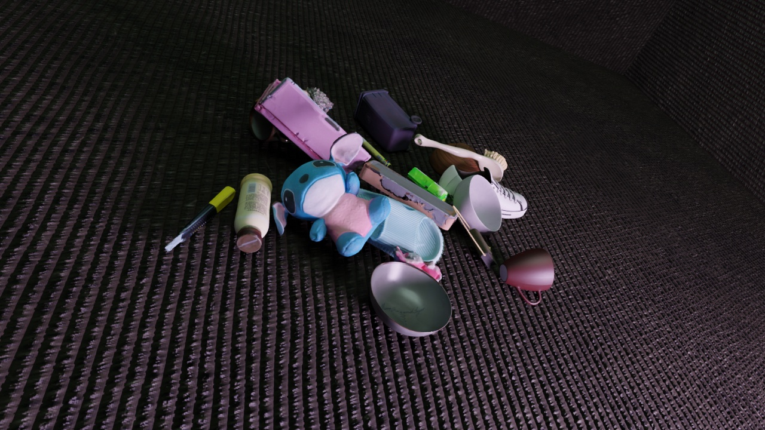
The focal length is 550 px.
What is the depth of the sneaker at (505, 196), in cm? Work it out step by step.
Edges: (444, 171), (527, 208)
Actual size across the view ≈ 21.8 cm
Size in pixels = √((527 - 444)² + (208 - 171)²) = 91 px
Distance from the camera = focal length · actual size / size in pixels = 550 · 21.8 / 91 = 131.8 cm
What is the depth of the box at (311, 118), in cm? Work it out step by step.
Edges: (273, 81), (360, 166)
Actual size across the view ≈ 24.5 cm
Size in pixels = √((360 - 273)² + (166 - 81)²) = 122 px
Distance from the camera = focal length · actual size / size in pixels = 550 · 24.5 / 122 = 110.5 cm
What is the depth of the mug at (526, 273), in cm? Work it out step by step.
Edges: (501, 264), (541, 300)
Actual size across the view ≈ 11.0 cm
Size in pixels = √((541 - 501)² + (300 - 264)²) = 54 px
Distance from the camera = focal length · actual size / size in pixels = 550 · 11.0 / 54 = 112.0 cm
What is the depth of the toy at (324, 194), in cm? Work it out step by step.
Edges: (272, 210), (362, 144)
Actual size across the view ≈ 19.6 cm
Size in pixels = √((362 - 272)² + (210 - 144)²) = 112 px
Distance from the camera = focal length · actual size / size in pixels = 550 · 19.6 / 112 = 96.2 cm
